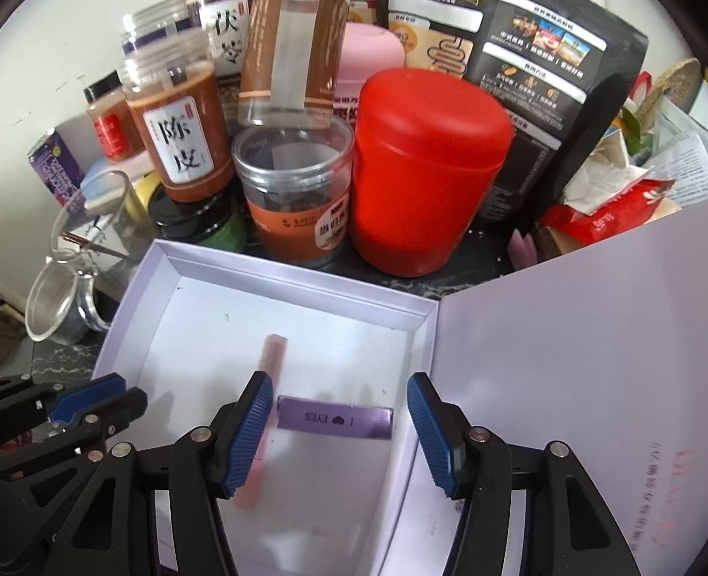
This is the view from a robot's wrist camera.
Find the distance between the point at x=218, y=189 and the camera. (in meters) Around 0.184 m.
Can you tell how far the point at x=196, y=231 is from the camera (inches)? Around 7.5 in.
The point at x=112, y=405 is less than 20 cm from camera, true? Yes.
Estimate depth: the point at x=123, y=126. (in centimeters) Around 19.5 cm.
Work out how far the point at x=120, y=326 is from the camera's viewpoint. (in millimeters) Around 163 mm.
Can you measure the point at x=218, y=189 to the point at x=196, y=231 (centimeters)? Around 3.7 cm.
